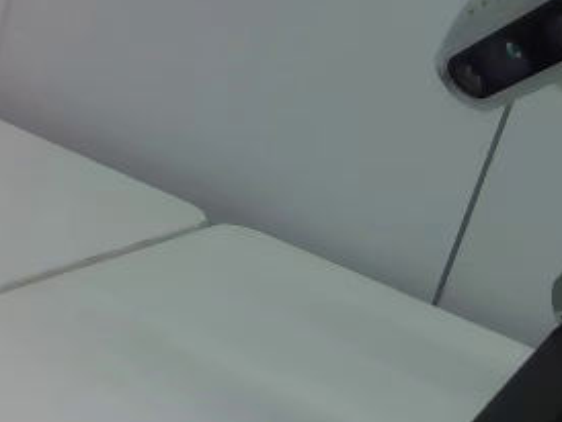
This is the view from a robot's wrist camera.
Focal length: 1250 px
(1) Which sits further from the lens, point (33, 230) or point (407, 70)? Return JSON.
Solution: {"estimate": "point (407, 70)"}
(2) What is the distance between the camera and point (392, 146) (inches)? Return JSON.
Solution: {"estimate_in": 34.5}
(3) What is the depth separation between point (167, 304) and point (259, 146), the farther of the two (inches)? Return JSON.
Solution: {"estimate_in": 8.2}
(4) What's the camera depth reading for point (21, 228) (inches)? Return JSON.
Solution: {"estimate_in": 29.4}
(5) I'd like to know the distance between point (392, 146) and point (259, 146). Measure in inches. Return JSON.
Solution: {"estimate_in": 4.0}
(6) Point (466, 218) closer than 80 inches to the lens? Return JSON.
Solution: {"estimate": true}
